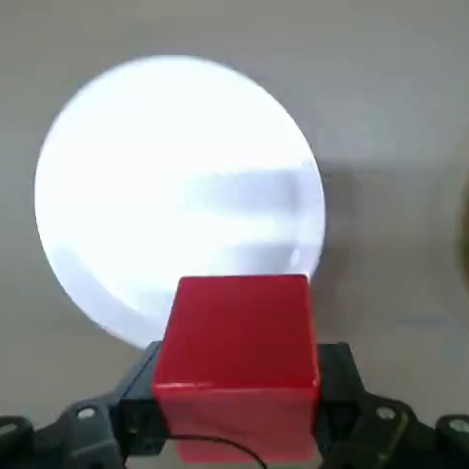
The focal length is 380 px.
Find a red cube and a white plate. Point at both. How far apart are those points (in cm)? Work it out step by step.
Red cube: pixel (236, 378), depth ≈ 10.5 cm
White plate: pixel (176, 171), depth ≈ 24.2 cm
Gap across the image ≈ 9.7 cm
Depth gap = 24.2 - 10.5 = 13.7 cm
Straight-line distance = √(gap across the image² + depth gap²) = √(9.7² + 13.7²) = 16.8 cm
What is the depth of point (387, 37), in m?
0.223
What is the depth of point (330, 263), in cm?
25.0
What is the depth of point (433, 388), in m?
0.260
